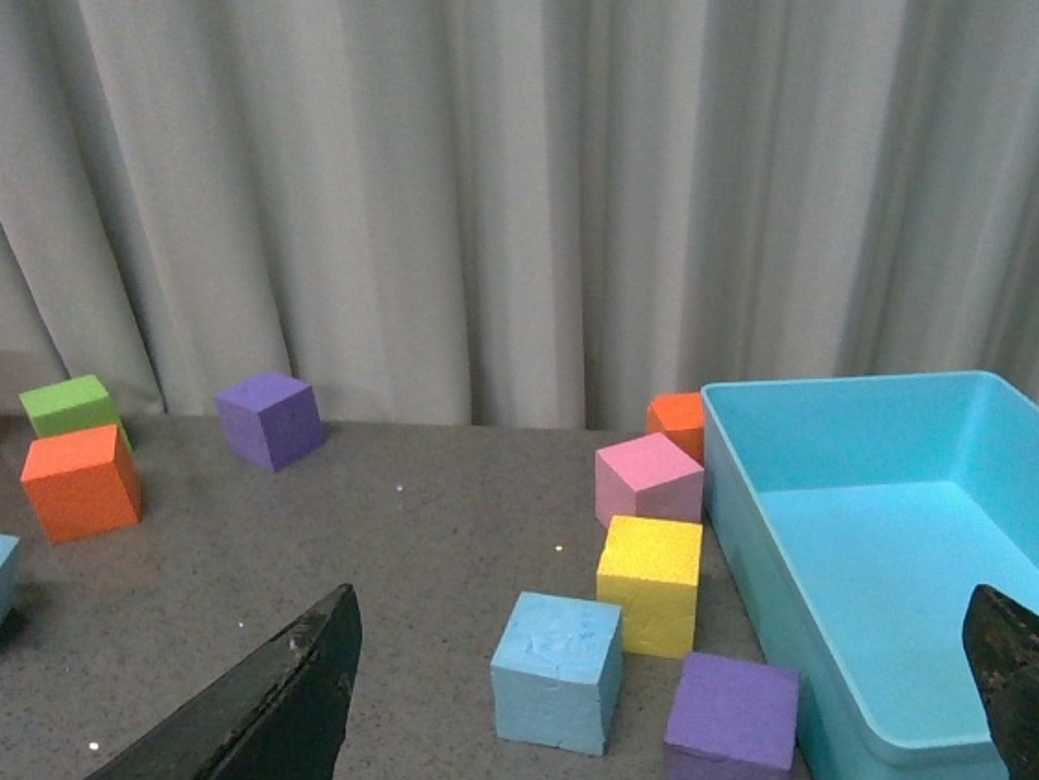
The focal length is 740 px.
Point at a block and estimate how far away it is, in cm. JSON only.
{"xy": [559, 653], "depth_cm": 38.6}
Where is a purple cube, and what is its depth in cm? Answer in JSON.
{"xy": [731, 721], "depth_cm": 34.3}
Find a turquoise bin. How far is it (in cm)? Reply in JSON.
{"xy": [867, 499], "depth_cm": 59.9}
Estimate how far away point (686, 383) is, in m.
0.696
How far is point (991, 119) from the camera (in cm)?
57.6
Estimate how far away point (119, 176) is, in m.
0.619
